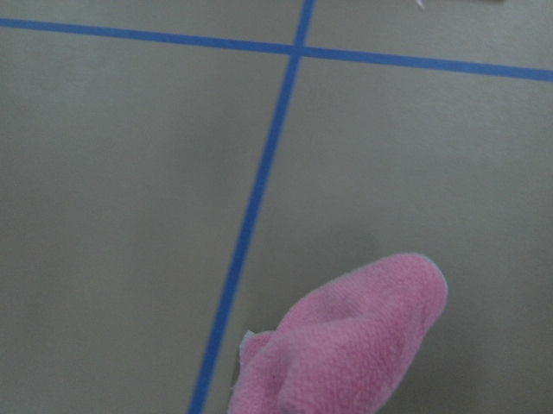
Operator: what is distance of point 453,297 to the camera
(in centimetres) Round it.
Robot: I'd say 27 cm.
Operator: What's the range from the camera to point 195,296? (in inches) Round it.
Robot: Close to 11 in.
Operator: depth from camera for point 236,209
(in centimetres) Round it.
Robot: About 30 cm.
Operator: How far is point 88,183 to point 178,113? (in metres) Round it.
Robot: 0.09 m
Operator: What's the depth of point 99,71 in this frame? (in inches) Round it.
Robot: Roughly 14 in.
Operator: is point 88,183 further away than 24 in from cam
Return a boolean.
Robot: false
